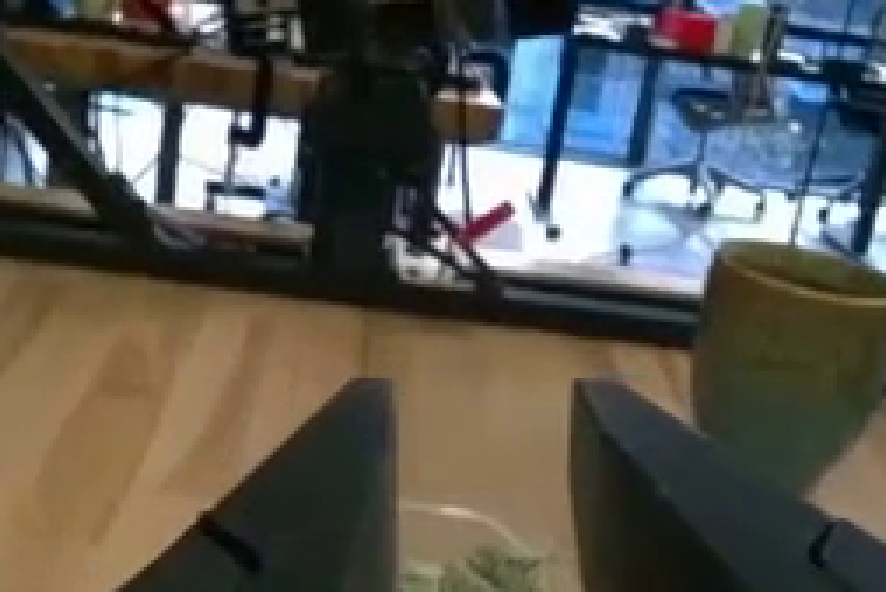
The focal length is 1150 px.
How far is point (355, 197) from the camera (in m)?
0.77
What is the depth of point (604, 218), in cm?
414.6
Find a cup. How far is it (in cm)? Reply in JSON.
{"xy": [800, 341], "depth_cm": 54.8}
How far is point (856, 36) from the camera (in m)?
4.48
